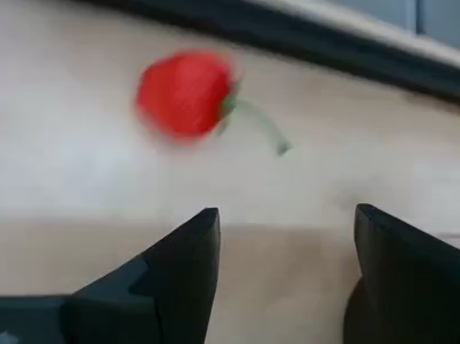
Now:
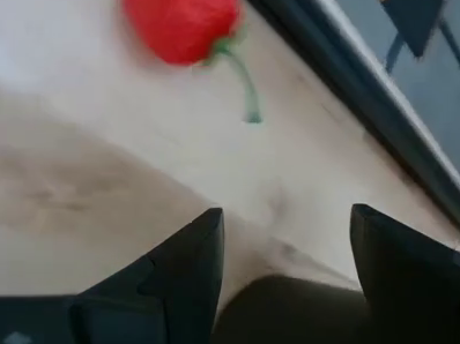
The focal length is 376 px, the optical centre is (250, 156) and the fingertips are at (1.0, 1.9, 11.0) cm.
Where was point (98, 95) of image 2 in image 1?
[150, 187]
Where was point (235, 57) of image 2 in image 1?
[244, 103]
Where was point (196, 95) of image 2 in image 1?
[228, 150]
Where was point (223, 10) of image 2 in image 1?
[215, 77]
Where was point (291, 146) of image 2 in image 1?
[335, 146]
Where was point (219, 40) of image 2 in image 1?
[223, 102]
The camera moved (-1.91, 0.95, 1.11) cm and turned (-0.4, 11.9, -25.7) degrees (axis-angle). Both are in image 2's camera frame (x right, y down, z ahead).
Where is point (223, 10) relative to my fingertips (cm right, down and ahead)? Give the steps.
Same point in image 1: (215, 77)
Lens distortion: small
Corrected for the turn = (215, 77) rotated by (0.4, -11.9, 25.7) degrees = (177, 47)
Shift in x = 177 − 223 = -46 px
Pixels from centre = 177 − 250 = -73 px
Depth = (focal length × move right − pixels from centre × move ahead) ÷ shift = (376 × (-1.91) − (-73) × 1.11) ÷ (-46) = (-718.16 − (-81.03)) ÷ (-46) = -637.13 ÷ (-46) = 13.9 cm
Right of the camera = (x − centre x) × depth ÷ focal length = (223 − 250) × 13.9 ÷ 376 = -1.0 cm
Down from the camera = (y − centre y) × depth ÷ focal length = (10 − 156) × 13.9 ÷ 376 = -5.4 cm
From the fingertips = (right, down, depth) − fingertips = (-1.0, -5.4, 13.9) − (1.0, 1.9, 11.0) = (-2.0, -7.3, 2.9) cm
Would closing now pinch that exact spot? no
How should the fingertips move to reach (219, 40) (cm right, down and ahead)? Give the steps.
Same point in image 1: (223, 102)
Lens distortion: small
Corrected for the turn = (223, 102) rotated by (0.4, -11.9, 25.7) degrees = (173, 74)
Shift in x = 173 − 219 = -46 px
Pixels from centre = 173 − 250 = -77 px
Depth = (focal length × move right − pixels from centre × move ahead) ÷ shift = (376 × (-1.91) − (-77) × 1.11) ÷ (-46) = (-718.16 − (-85.47)) ÷ (-46) = -632.69 ÷ (-46) = 13.8 cm
Right of the camera = (x − centre x) × depth ÷ focal length = (219 − 250) × 13.8 ÷ 376 = -1.1 cm
Down from the camera = (y − centre y) × depth ÷ focal length = (40 − 156) × 13.8 ÷ 376 = -4.3 cm
From the fingertips = (right, down, depth) − fingertips = (-1.1, -4.3, 13.8) − (1.0, 1.9, 11.0) = (-2.1, -6.2, 2.8) cm
Would closing now pinch that exact spot? no
